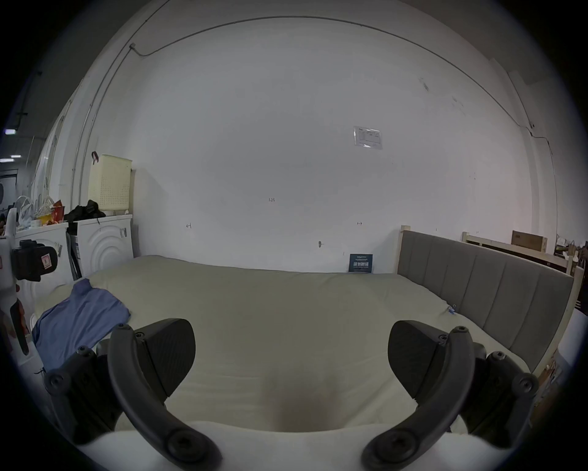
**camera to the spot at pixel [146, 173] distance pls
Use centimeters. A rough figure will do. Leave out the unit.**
111

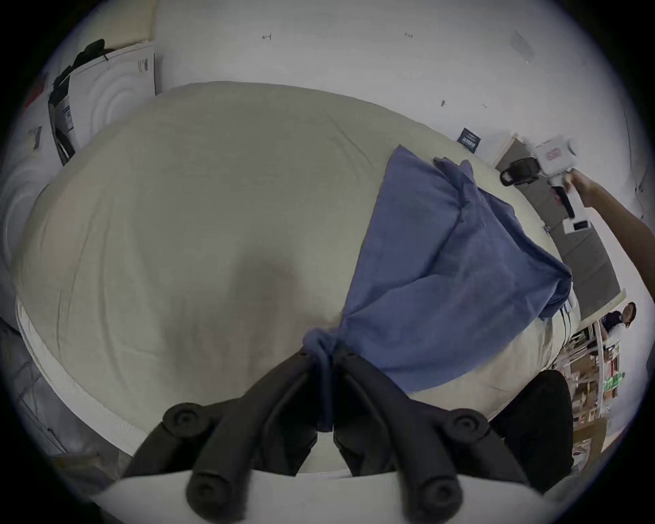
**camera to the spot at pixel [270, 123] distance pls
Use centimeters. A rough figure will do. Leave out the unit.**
29

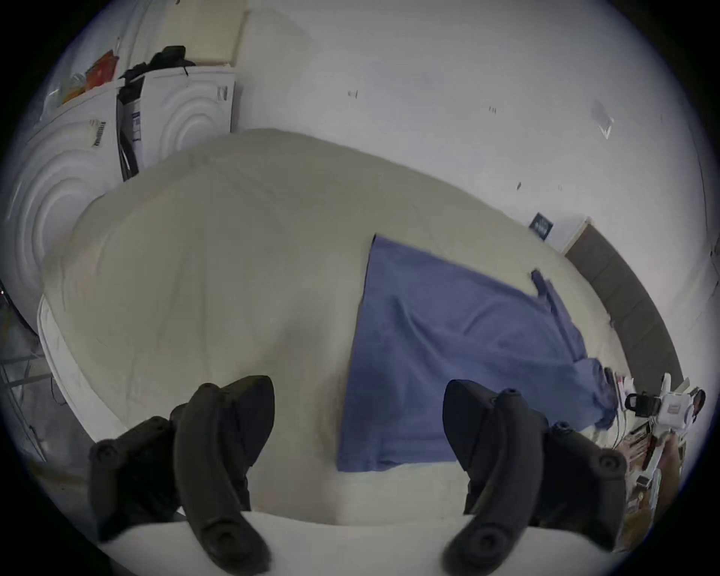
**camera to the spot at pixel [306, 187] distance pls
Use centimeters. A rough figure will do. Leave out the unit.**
42

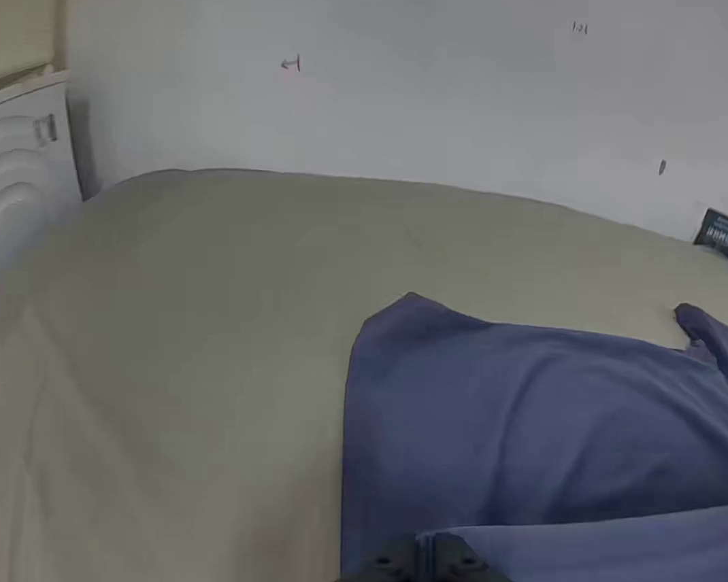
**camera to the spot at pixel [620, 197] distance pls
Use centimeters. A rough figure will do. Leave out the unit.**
89

